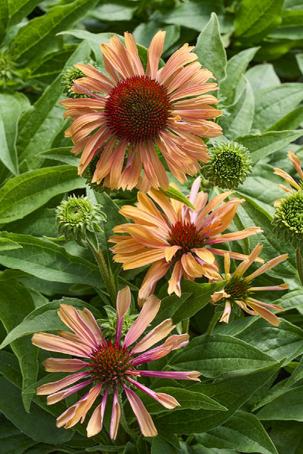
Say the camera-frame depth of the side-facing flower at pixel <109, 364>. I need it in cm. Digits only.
48.8
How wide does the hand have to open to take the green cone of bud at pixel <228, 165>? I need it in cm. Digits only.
3.0
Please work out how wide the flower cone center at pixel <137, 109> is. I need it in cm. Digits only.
3.9
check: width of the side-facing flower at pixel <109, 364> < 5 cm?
no
